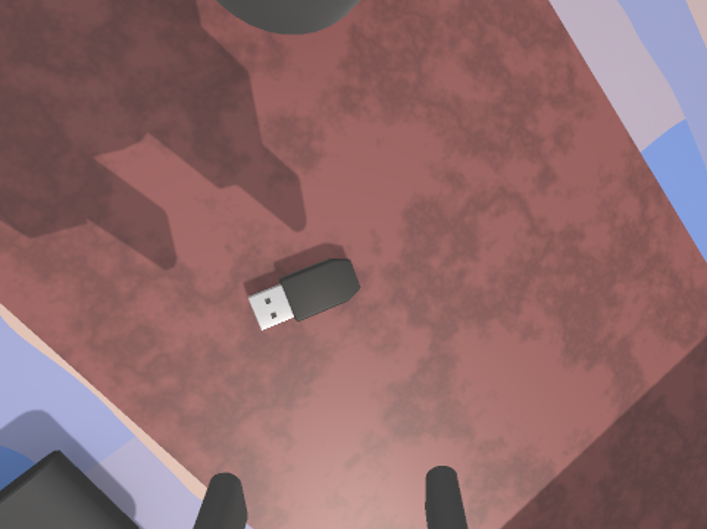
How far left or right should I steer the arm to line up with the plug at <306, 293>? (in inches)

0.5 inches to the left to line up with the plug at <306, 293>.

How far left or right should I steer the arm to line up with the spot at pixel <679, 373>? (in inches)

6.0 inches to the right to line up with the spot at pixel <679, 373>.

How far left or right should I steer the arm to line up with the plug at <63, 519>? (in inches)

3.2 inches to the left to line up with the plug at <63, 519>.

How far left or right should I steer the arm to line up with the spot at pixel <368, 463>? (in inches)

0.3 inches to the right to line up with the spot at pixel <368, 463>.

